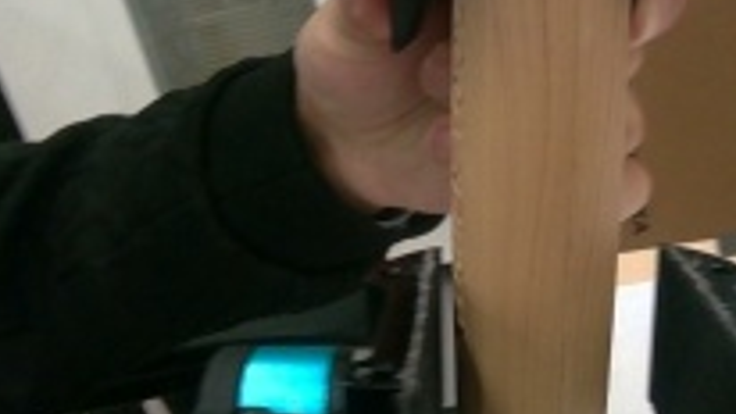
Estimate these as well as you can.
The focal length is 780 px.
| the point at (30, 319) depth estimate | 39 cm |
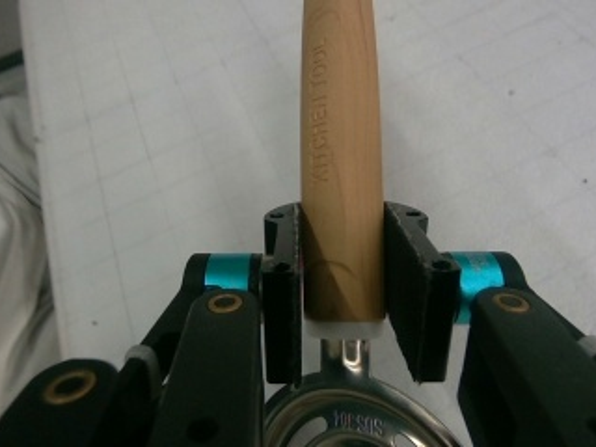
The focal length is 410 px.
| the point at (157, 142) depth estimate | 18 cm |
